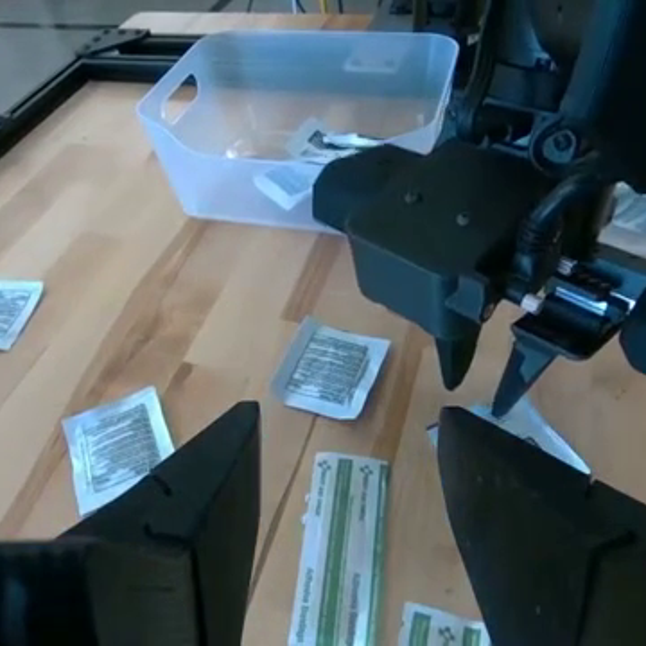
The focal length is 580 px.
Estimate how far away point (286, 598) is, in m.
0.24
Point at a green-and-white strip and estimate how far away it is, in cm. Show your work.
Position in the image: (338, 541)
Opposite edges: (302, 548), (382, 555)
Apparent span = √((382 − 302)² + (555 − 548)²) = 80 px
Actual span ≈ 3.5 cm
Depth = focal length × actual span / apparent span = 580 × 3.5 / 80 = 25.4 cm
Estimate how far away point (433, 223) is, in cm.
17.7
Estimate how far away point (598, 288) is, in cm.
20.2
